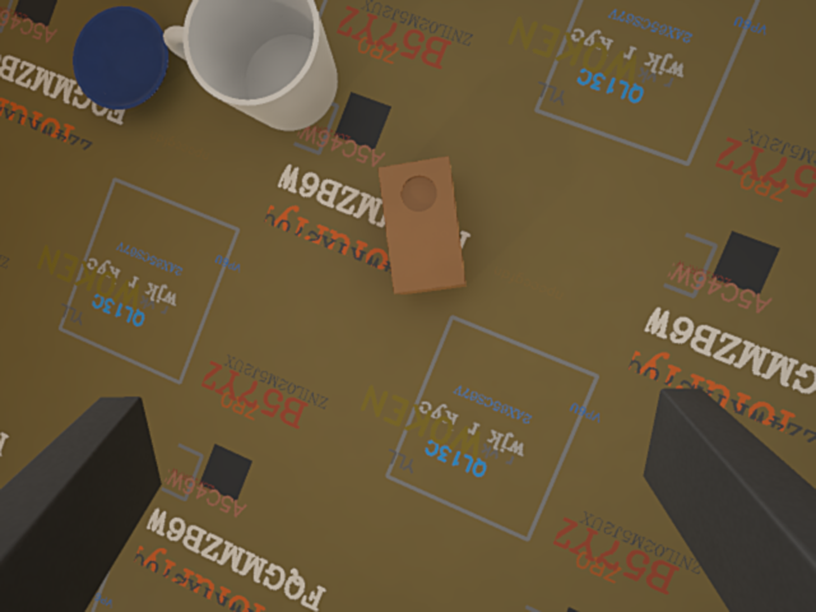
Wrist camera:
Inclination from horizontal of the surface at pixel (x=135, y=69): 0°
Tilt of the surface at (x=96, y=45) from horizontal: 44°
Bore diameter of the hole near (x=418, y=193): 2.3 centimetres
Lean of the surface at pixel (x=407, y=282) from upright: 90°
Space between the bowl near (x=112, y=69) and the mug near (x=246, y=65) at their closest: 2.3 centimetres
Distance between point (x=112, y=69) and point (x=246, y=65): 11.3 centimetres
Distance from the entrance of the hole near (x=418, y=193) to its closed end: 0.4 centimetres
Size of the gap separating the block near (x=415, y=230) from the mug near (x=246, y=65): 6.9 centimetres
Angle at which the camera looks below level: 83°
